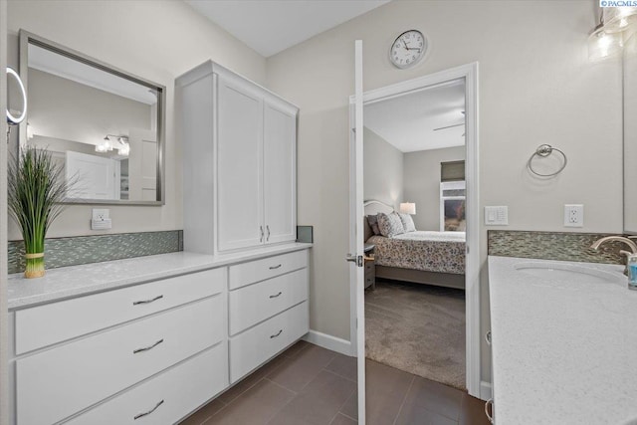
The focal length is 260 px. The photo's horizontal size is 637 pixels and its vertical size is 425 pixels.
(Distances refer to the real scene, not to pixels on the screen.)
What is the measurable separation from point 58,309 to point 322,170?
192 centimetres

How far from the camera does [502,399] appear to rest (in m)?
0.43

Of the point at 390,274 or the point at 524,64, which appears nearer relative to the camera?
the point at 524,64

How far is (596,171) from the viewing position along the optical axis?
1.45 m

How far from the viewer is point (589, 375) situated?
0.50m

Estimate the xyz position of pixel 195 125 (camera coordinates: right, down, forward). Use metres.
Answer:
(-0.90, -0.63, 1.93)

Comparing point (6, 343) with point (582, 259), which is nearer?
point (6, 343)

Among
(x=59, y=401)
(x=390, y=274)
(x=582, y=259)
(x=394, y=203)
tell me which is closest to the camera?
(x=59, y=401)

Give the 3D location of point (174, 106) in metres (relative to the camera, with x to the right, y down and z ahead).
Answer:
(-1.09, -0.80, 2.00)

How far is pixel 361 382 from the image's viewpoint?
1.37 metres

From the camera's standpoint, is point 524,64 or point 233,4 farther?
point 233,4

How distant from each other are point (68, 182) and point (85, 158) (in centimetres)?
17

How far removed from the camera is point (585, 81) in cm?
146

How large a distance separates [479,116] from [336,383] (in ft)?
6.76

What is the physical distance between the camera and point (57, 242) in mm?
1417

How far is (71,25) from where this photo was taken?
1506 mm

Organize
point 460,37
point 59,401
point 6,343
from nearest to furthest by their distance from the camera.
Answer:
point 6,343, point 59,401, point 460,37

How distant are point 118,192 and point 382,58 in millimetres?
2155

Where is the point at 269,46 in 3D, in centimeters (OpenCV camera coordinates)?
(-49, -165, 262)

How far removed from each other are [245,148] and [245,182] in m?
0.26

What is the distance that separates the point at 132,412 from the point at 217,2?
8.91 feet

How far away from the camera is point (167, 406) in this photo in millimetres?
1377

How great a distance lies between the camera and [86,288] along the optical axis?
1.09 metres
